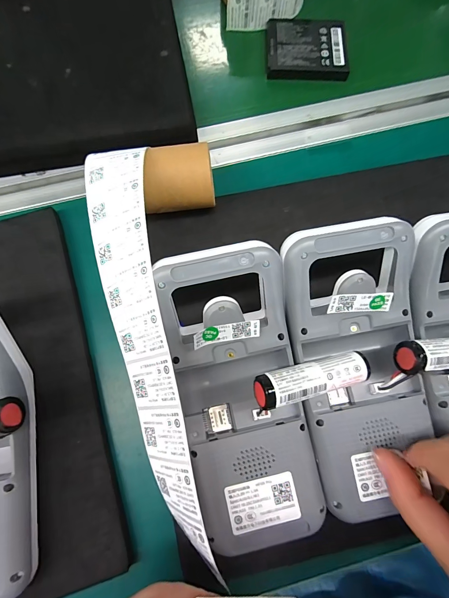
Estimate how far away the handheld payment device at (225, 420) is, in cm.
18.1
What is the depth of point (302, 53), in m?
0.278
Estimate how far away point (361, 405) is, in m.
0.168
